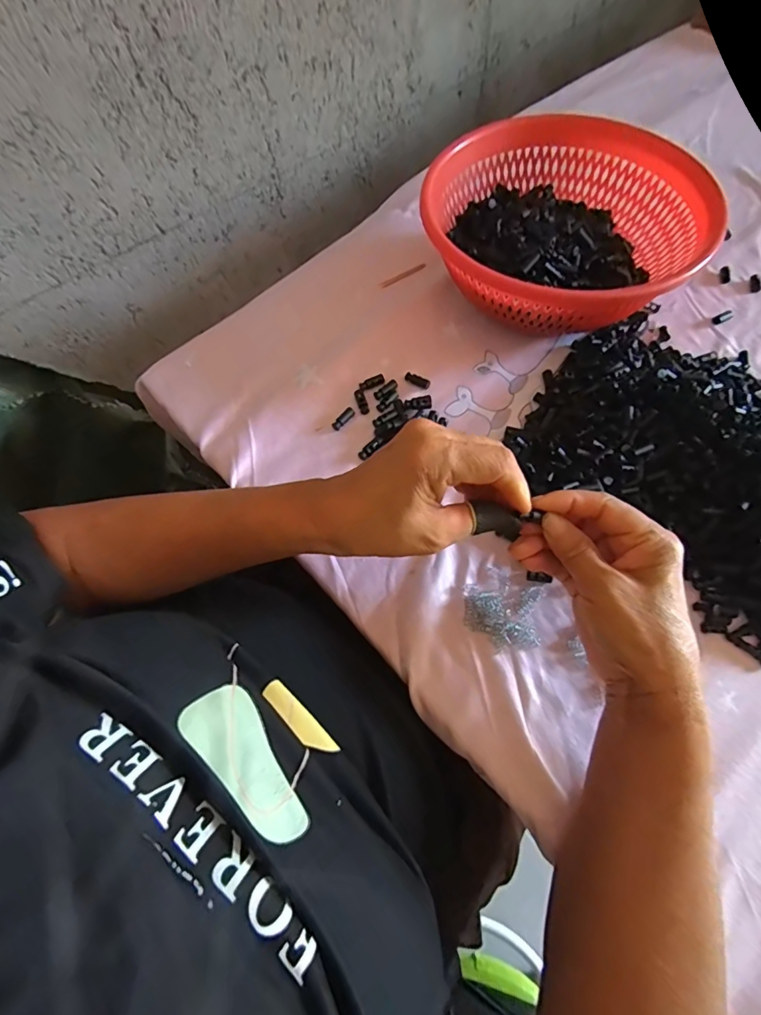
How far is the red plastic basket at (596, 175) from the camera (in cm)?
46.8
